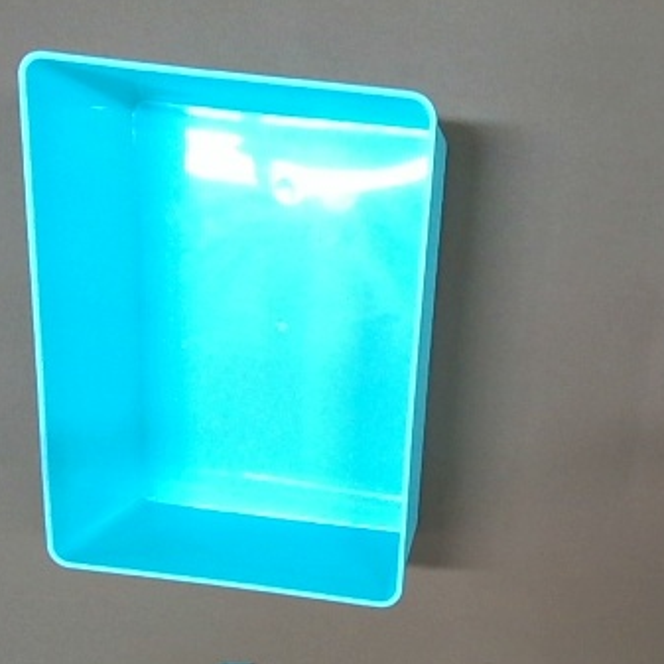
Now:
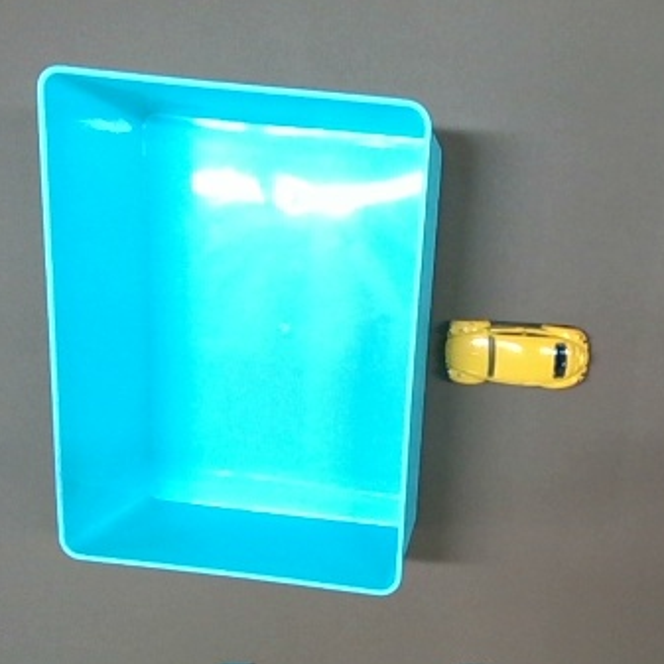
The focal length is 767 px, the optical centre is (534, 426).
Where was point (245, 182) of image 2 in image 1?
[240, 173]
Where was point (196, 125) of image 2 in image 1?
[188, 113]
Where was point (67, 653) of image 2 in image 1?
[59, 657]
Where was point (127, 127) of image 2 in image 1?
[115, 114]
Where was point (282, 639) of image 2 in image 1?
[280, 644]
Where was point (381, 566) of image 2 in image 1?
[382, 575]
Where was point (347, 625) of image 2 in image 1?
[347, 630]
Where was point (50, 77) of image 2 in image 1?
[32, 63]
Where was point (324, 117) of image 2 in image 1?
[322, 106]
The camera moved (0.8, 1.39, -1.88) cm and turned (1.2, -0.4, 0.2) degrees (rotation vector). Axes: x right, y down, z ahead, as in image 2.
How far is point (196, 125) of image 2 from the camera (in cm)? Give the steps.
In image 1: (188, 113)
Lens distortion: small
Corrected for the turn = (188, 113) rotated by (-1.2, 0.4, -0.2) degrees = (196, 134)
Shift in y = 134 - 125 = 9 px, too small to triangulate
Depth by eye ≈ 55.1 cm
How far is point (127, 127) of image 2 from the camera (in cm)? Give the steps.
In image 1: (115, 114)
Lens distortion: small
Corrected for the turn = (115, 114) rotated by (-1.2, 0.4, -0.2) degrees = (124, 135)
Shift in y = 135 - 127 = 8 px, too small to triangulate
Depth by eye ≈ 53.6 cm
